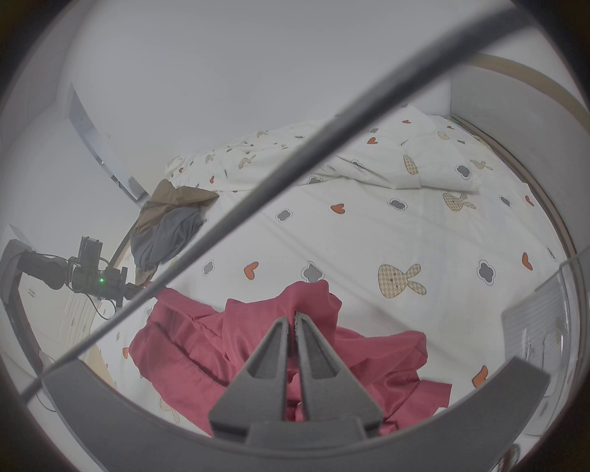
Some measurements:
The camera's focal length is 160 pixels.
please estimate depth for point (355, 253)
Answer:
289 mm
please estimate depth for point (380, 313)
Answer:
213 mm
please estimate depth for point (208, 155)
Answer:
846 mm
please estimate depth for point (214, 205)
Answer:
604 mm
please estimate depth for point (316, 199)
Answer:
418 mm
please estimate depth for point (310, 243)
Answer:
336 mm
